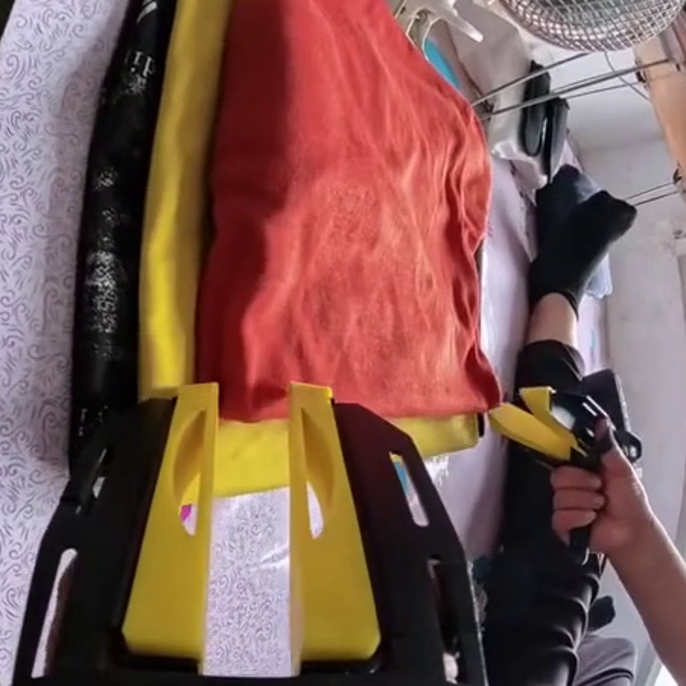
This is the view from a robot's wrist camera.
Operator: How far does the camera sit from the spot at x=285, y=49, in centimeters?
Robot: ~18.7 centimeters
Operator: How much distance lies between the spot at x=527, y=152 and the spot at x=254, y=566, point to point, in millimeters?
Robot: ~731 millimeters
